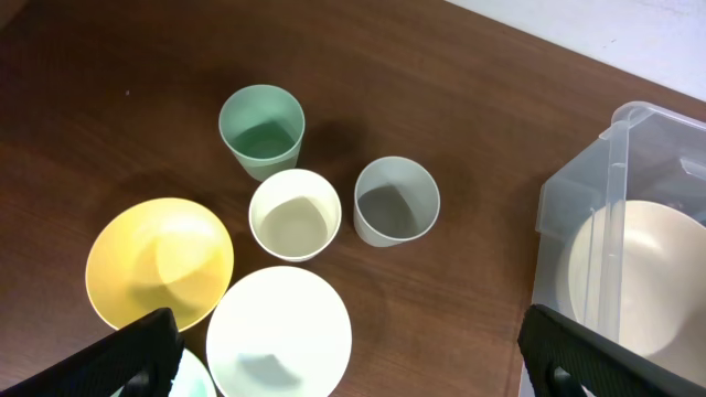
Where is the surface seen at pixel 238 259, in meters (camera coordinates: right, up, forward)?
(-0.117, -0.061, 0.363)

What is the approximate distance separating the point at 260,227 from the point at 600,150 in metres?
0.315

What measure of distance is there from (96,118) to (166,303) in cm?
22.6

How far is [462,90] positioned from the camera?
46.9 cm

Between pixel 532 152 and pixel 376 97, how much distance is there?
0.682 feet

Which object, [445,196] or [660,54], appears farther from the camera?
[660,54]

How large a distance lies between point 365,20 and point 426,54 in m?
0.096

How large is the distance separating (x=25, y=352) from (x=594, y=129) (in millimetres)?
672

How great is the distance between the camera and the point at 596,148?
1.065ft

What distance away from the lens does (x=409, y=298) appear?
0.370 meters

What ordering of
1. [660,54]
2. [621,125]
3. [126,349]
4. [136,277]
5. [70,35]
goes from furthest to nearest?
[660,54]
[70,35]
[136,277]
[621,125]
[126,349]

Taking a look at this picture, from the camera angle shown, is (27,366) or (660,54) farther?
(660,54)

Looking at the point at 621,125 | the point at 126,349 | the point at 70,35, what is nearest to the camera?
the point at 126,349

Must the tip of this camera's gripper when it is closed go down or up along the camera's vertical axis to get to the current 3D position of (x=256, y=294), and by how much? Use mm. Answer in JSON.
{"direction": "down", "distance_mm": 53}

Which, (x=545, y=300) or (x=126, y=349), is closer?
(x=126, y=349)

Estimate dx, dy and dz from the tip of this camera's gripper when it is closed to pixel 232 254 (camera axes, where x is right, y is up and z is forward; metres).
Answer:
(-0.107, -0.015, 0.222)

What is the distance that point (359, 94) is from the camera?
1.469 ft

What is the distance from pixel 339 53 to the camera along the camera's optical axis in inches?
18.34

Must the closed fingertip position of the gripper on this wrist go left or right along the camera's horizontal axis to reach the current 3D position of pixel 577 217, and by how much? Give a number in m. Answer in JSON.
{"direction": "right", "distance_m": 0.209}

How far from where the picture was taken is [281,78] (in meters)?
0.442

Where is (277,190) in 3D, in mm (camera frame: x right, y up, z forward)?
(-70, 8, 328)

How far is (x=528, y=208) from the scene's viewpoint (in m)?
0.422

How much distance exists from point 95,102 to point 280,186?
26.0 cm

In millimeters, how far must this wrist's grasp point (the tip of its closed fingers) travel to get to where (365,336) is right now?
277

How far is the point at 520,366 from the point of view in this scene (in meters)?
0.360

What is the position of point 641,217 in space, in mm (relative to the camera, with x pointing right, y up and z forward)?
(306, -20, 377)

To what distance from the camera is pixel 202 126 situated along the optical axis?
40.8 cm
